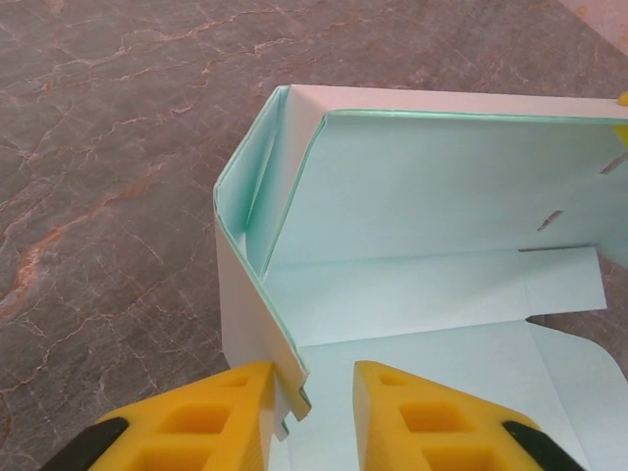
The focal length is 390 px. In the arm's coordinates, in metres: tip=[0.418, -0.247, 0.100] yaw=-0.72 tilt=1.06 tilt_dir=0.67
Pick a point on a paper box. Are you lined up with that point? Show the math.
Paper box: at (397, 226)
Where the gripper would land, going straight down: (257, 425)
Error right in the picture ≈ 0.048 m
Error up in the picture ≈ 0.076 m
Picture right, in the arm's axes = (cos(yaw), sin(yaw)) = (cos(-0.72), sin(-0.72)) = (0.752, -0.659)
Picture up, in the arm's axes = (-sin(yaw), cos(yaw)) = (0.659, 0.752)
Move = error right × picture right + error up × picture up = 0.048 × (0.752, -0.659) + 0.076 × (0.659, 0.752) = (0.086, 0.026) m
Goal = tip + move = (0.418, -0.247) + (0.086, 0.026) = (0.504, -0.221) m
Length of the move = √(0.086² + 0.026²) = 0.090 m
Lined up (within 0.02 m)? 0.090 ≥ 0.02, so no
